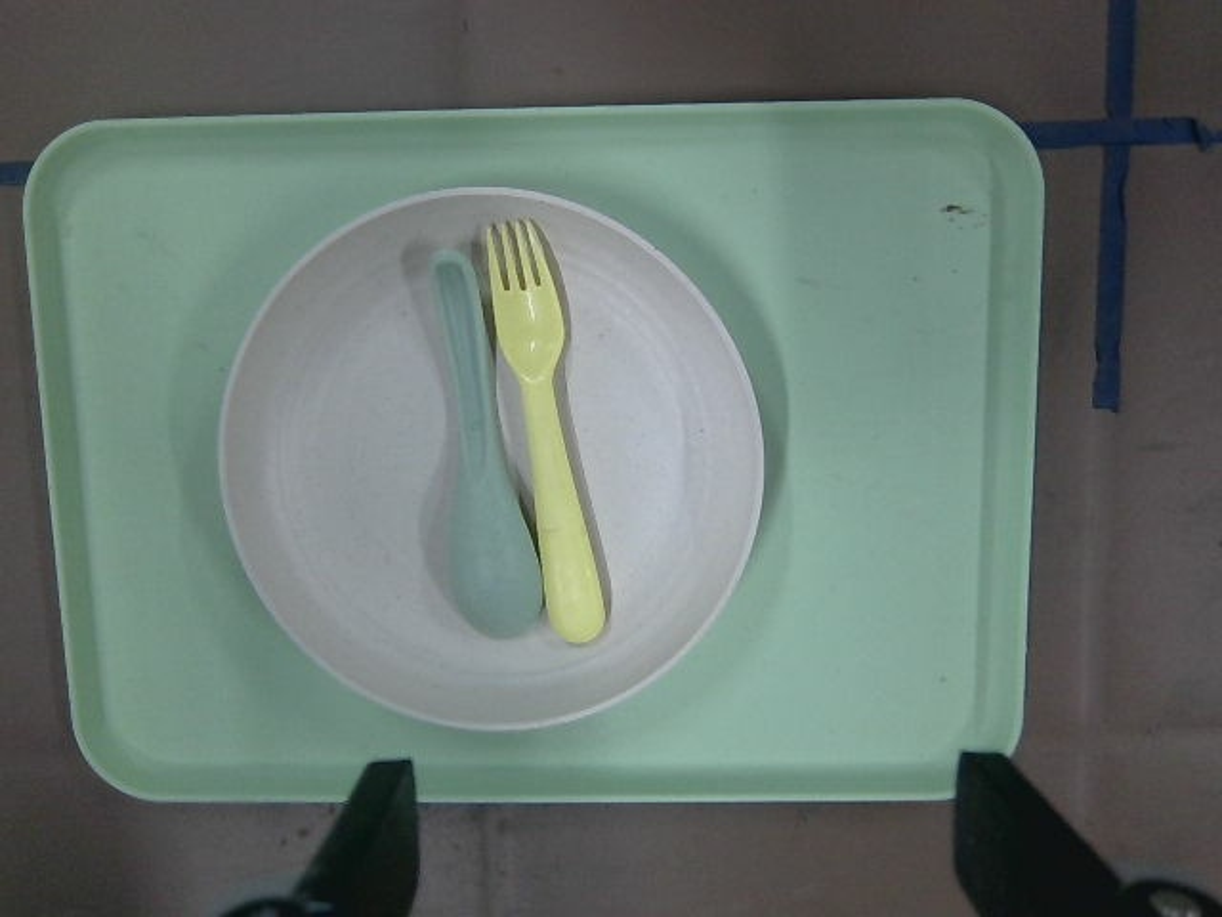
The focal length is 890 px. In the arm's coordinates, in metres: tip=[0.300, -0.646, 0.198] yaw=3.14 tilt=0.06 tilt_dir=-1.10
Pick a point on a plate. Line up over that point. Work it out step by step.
Plate: at (337, 415)
Spot straight below the gripper: (659, 574)
Gap right in the image ≈ -0.123 m
Gap up in the image ≈ 0.066 m
Image right, in the arm's axes = (cos(yaw), sin(yaw)) = (cos(3.14), sin(3.14)) = (-1.000, 0.002)
Image up, in the arm's axes = (-sin(yaw), cos(yaw)) = (-0.002, -1.000)
Move = gap right · image right + gap up · image up = -0.123 · (-1.000, 0.002) + 0.066 · (-0.002, -1.000) = (0.123, -0.066) m
New position = tip + move = (0.300, -0.646) + (0.123, -0.066) = (0.423, -0.712) m
Distance to move = √(0.123² + (-0.066)²) = 0.140 m
Lined up before moving (within 0.02 m)? 0.140 ≥ 0.02, so no
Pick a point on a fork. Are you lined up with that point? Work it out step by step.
Fork: at (527, 316)
Spot straight below the gripper: (659, 574)
Gap right in the image ≈ -0.047 m
Gap up in the image ≈ 0.101 m
Image right, in the arm's axes = (cos(yaw), sin(yaw)) = (cos(3.14), sin(3.14)) = (-1.000, 0.002)
Image up, in the arm's axes = (-sin(yaw), cos(yaw)) = (-0.002, -1.000)
Move = gap right · image right + gap up · image up = -0.047 · (-1.000, 0.002) + 0.101 · (-0.002, -1.000) = (0.047, -0.101) m
New position = tip + move = (0.300, -0.646) + (0.047, -0.101) = (0.347, -0.747) m
Distance to move = √(0.047² + (-0.101)²) = 0.111 m
Lined up (within 0.02 m)? 0.111 ≥ 0.02, so no
